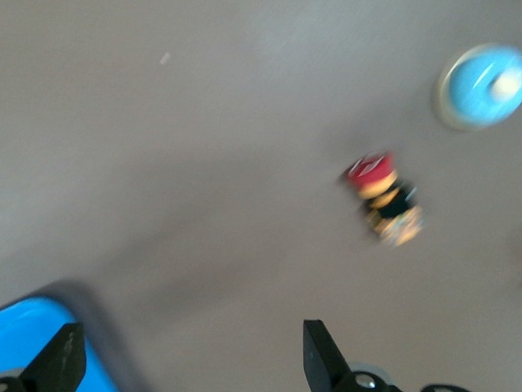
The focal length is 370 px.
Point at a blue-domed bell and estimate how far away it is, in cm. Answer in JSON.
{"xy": [482, 85], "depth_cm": 29.2}
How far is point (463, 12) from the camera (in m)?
0.32
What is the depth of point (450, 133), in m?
0.34
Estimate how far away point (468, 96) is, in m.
0.30
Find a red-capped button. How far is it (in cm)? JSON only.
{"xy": [383, 196], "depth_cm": 32.2}
